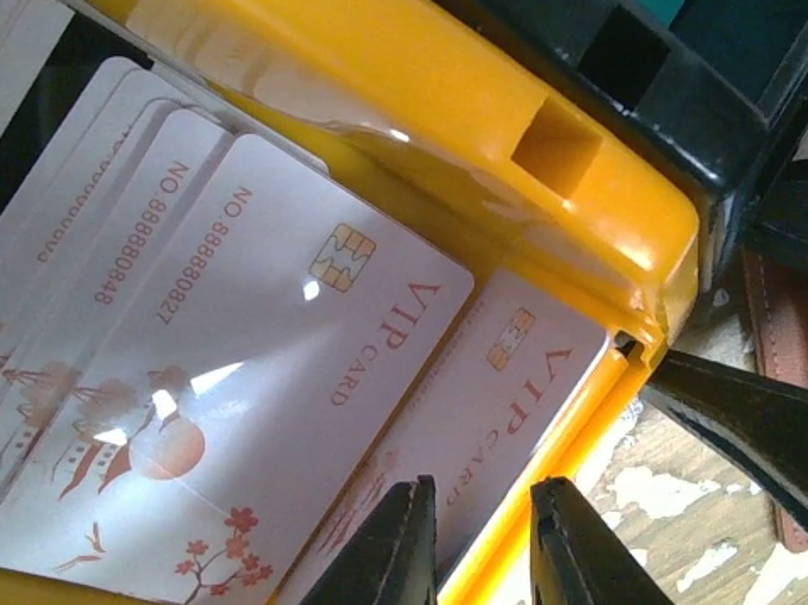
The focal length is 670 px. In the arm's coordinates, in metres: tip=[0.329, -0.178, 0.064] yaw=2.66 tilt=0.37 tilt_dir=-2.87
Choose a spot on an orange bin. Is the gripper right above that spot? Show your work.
Orange bin: pixel (446, 121)
Going straight down, the gripper lands at: (464, 487)
Gap right in the image ~ -0.009 m
Gap up in the image ~ 0.055 m
Image right, in the arm's axes = (cos(yaw), sin(yaw)) = (cos(2.66), sin(2.66)) = (-0.886, 0.463)
Image up, in the arm's axes = (-sin(yaw), cos(yaw)) = (-0.463, -0.886)
Move = gap right * image right + gap up * image up = -0.009 * (-0.886, 0.463) + 0.055 * (-0.463, -0.886) = (-0.017, -0.053) m
Target = tip + move = (0.329, -0.178) + (-0.017, -0.053) = (0.312, -0.231) m
Length of the move = sqrt((-0.017)**2 + (-0.053)**2) = 0.056 m
Lined up (within 0.02 m)? 0.056 >= 0.02, so no
